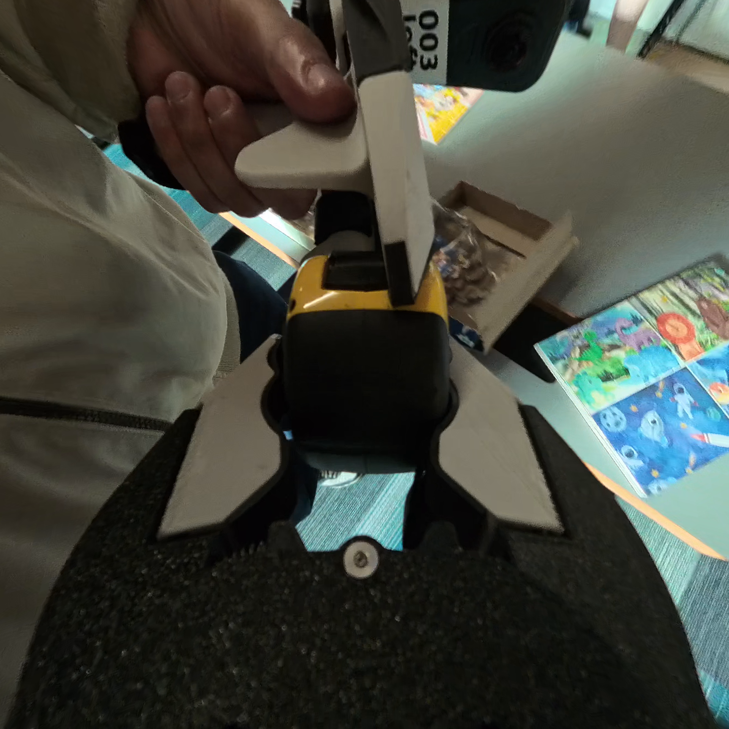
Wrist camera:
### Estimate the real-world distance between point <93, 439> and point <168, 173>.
Close to 158 mm.

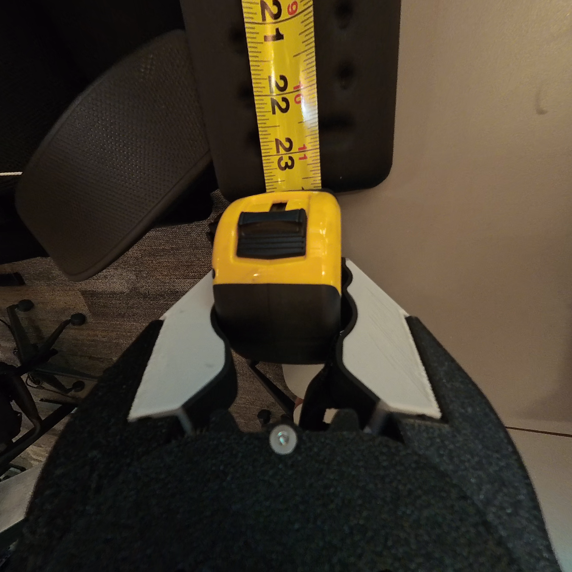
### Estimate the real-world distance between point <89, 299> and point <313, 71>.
Close to 1567 mm.

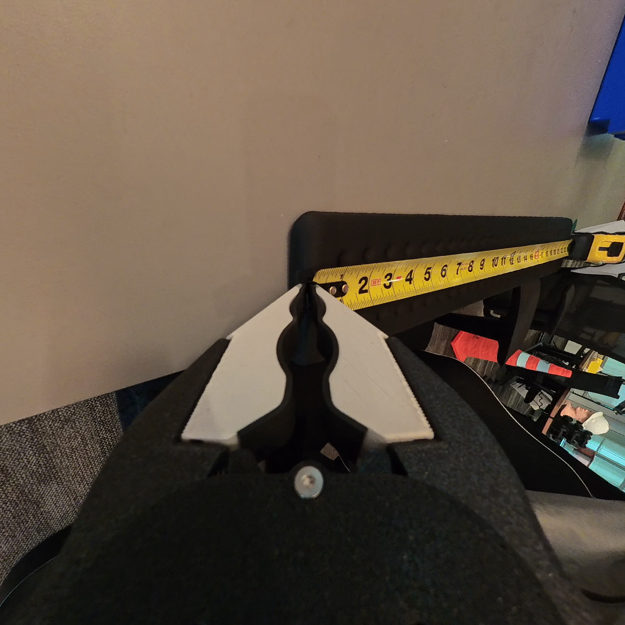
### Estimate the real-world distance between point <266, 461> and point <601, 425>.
Close to 4205 mm.

